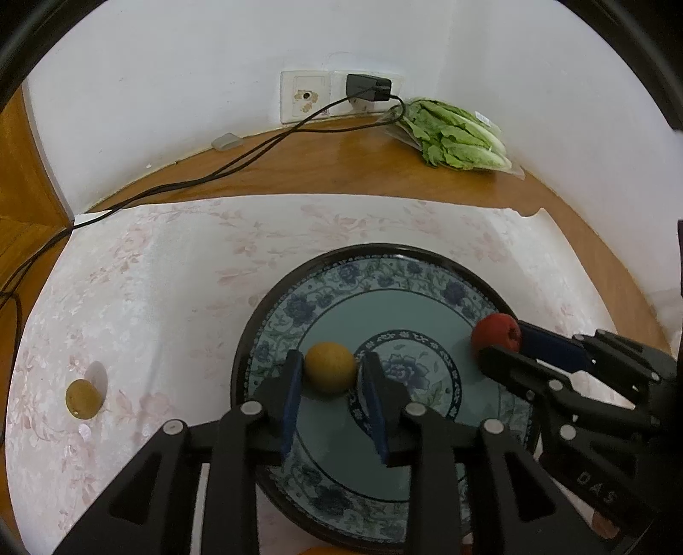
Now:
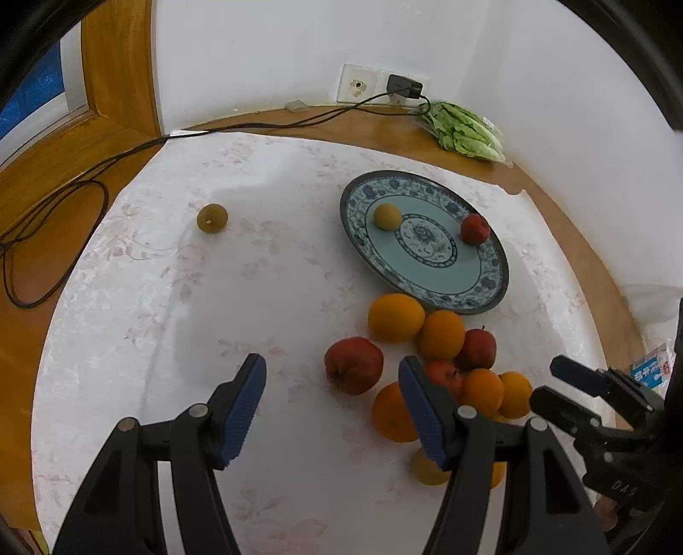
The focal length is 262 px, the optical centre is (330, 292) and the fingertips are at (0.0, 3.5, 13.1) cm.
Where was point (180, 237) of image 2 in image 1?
[66, 415]
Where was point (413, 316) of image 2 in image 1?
out of view
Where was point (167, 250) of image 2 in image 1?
[60, 433]
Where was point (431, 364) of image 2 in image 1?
out of view
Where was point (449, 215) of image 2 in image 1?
[450, 310]
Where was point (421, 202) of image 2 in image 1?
[400, 295]
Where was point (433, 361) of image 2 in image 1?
out of view
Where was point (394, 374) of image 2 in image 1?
out of view
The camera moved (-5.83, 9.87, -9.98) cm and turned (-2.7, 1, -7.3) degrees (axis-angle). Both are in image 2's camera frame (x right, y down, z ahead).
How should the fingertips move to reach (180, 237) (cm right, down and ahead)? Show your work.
In image 1: (66, 415)
Lens distortion: too large to triangulate
Depth ≈ 18.6 cm
Right of the camera ≈ -12.3 cm
Down from the camera ≈ -4.5 cm
Offset = (right, down, depth) - fingertips = (-12.3, -4.5, 18.6) - (0.0, 3.5, 13.1) = (-12.3, -8.0, 5.5) cm
Between the fingers? no
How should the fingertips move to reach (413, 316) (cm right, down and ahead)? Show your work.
In image 1: out of view, so can't triangulate
Depth ≈ 15.6 cm
Right of the camera ≈ 5.2 cm
Down from the camera ≈ 1.5 cm
Offset = (right, down, depth) - fingertips = (5.2, 1.5, 15.6) - (0.0, 3.5, 13.1) = (5.2, -2.0, 2.5) cm
Between the fingers? no
